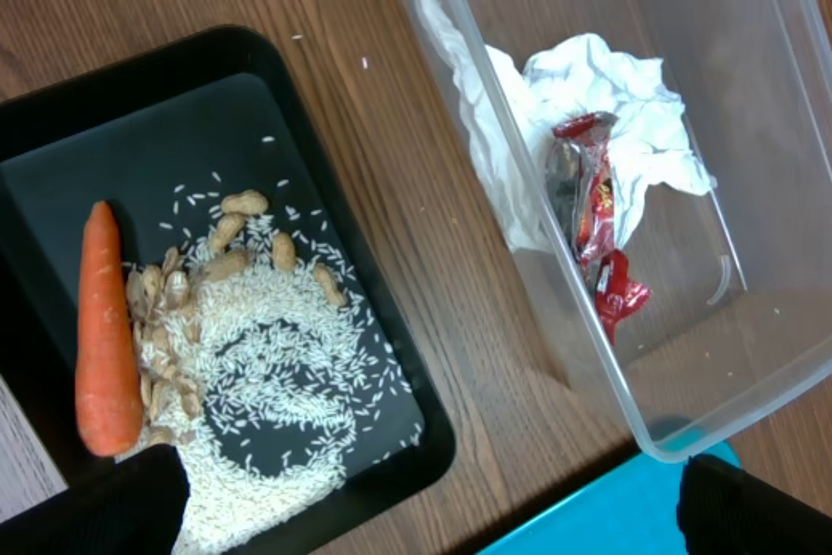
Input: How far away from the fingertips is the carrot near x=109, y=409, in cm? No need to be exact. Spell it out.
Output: Twenty-four centimetres
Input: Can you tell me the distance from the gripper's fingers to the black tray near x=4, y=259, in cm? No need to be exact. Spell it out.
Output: Thirty centimetres
